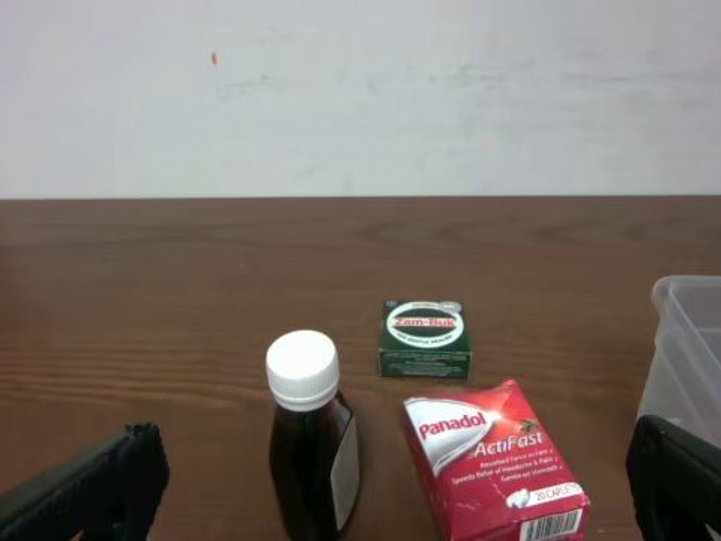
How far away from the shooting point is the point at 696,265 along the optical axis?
1.467 feet

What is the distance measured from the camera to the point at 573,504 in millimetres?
218

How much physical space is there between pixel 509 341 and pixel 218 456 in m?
0.22

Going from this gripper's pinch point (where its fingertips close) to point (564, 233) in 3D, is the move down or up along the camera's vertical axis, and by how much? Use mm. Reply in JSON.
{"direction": "up", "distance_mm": 74}

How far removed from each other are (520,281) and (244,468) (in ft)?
0.93

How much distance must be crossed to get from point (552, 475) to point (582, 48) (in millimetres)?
459

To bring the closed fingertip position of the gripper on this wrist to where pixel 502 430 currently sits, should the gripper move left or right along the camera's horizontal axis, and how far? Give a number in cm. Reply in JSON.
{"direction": "right", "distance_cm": 7.2}

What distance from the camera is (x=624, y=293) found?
1.364ft

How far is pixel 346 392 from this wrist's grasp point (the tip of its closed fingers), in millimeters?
245

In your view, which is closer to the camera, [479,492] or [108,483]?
[108,483]

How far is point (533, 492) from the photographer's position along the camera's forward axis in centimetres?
22.4

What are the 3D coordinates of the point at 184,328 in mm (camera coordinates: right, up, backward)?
(-144, -48, -408)

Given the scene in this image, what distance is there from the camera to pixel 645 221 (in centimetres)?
53.2

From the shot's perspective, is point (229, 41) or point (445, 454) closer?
point (445, 454)

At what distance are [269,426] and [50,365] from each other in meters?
0.19

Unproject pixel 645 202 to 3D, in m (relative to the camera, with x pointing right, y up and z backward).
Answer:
(0.348, 0.084, -0.575)

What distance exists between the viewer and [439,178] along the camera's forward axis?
1.972ft

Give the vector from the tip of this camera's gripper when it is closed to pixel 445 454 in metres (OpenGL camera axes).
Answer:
(0.039, -0.060, -0.151)

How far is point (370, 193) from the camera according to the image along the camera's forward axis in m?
0.62

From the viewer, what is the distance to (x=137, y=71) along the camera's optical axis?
0.57 meters

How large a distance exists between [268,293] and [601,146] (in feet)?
1.38

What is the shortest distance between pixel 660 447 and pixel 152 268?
0.49 meters

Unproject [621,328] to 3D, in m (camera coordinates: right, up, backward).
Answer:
(0.207, -0.046, -0.376)

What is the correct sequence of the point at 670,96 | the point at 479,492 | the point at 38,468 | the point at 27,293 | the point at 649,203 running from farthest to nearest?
1. the point at 649,203
2. the point at 670,96
3. the point at 27,293
4. the point at 38,468
5. the point at 479,492

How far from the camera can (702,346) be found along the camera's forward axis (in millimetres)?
213

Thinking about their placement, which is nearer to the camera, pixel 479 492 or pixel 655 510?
pixel 655 510

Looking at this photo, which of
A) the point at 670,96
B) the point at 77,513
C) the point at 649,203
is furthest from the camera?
the point at 649,203
